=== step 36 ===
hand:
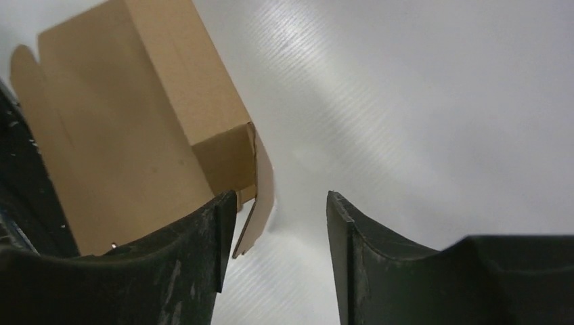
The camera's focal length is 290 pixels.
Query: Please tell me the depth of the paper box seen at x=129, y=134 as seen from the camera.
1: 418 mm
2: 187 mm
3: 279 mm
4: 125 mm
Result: 3
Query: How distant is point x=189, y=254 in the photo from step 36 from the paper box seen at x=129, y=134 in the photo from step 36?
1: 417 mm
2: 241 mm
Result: 2
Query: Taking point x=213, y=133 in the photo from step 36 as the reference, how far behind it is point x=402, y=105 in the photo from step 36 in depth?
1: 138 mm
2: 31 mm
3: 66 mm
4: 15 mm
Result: 1
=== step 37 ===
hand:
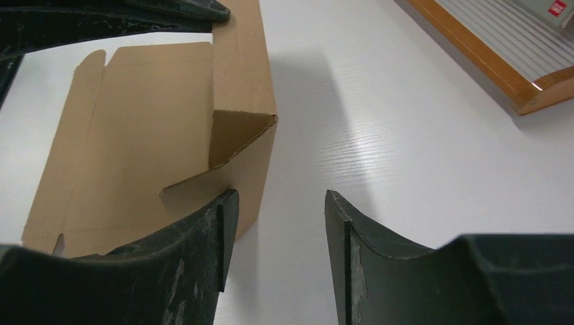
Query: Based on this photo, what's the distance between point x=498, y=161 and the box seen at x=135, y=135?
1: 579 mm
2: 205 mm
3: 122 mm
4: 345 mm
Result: 4
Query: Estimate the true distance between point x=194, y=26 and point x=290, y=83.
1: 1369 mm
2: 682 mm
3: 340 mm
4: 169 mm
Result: 4
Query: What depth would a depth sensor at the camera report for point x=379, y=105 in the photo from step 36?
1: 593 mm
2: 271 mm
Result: 2
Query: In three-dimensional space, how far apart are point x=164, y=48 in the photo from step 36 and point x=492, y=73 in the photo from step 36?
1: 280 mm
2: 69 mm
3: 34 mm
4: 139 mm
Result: 1
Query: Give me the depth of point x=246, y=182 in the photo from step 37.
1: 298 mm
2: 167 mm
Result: 2
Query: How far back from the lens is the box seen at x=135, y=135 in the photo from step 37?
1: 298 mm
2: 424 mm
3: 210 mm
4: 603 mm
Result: 1
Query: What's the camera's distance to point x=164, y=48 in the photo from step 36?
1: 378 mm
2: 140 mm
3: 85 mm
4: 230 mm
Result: 2
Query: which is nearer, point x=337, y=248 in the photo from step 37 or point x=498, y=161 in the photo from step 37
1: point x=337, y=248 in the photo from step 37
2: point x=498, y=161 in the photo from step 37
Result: 1
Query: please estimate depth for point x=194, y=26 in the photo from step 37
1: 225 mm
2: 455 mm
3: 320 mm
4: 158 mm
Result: 4
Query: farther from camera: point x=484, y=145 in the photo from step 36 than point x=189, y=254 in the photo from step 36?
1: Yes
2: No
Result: 1
